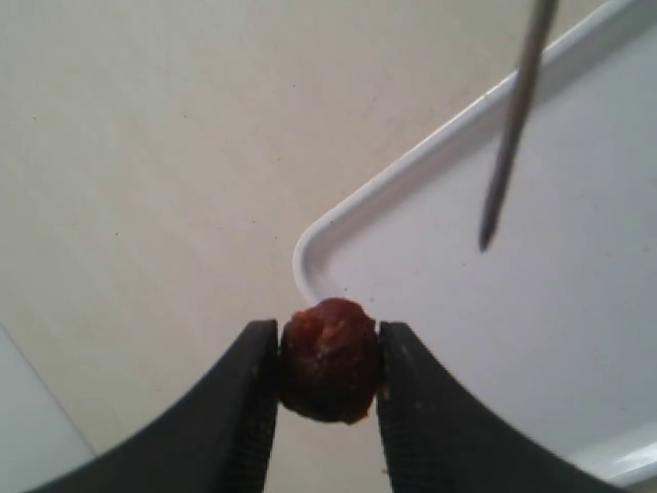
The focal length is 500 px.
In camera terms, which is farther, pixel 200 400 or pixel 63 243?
pixel 63 243

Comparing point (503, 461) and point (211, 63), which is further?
point (211, 63)

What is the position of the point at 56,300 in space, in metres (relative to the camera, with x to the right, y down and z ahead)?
(-0.211, 0.060, 0.399)

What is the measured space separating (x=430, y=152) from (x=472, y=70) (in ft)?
0.144

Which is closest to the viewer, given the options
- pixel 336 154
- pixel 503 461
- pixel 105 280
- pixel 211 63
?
pixel 503 461

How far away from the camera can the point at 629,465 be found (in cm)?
24.7

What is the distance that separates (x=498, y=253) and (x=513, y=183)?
0.036 m

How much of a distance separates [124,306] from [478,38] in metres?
0.296

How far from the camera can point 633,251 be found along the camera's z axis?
0.770 feet

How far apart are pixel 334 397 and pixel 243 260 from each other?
221 mm

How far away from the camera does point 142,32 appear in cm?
32.3

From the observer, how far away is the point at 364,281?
0.956ft

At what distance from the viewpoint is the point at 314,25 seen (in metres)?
0.277

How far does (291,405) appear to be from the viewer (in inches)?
4.47

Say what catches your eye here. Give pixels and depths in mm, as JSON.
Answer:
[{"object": "point", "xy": [482, 243], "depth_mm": 261}]

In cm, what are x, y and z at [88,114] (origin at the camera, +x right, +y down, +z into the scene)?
(-16.5, -7.5, 35.2)

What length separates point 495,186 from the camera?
9.98 inches

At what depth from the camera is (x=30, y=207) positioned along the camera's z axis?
15.45 inches
